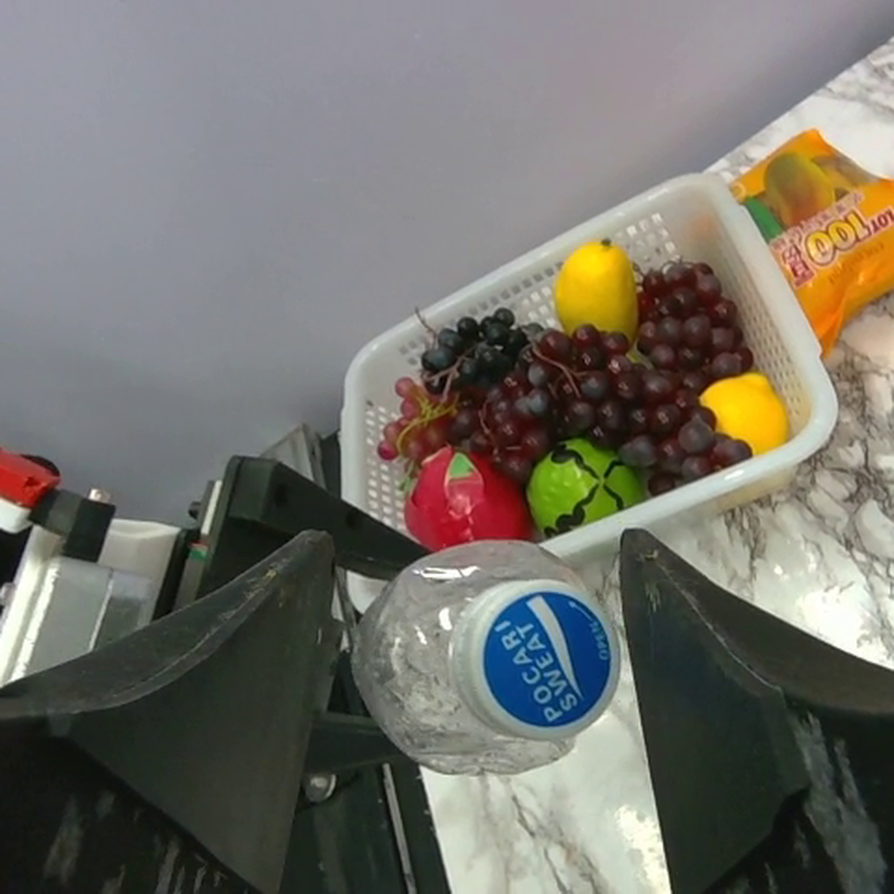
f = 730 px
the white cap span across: 3.1 cm
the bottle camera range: 13.2 cm
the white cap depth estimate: 13.3 cm
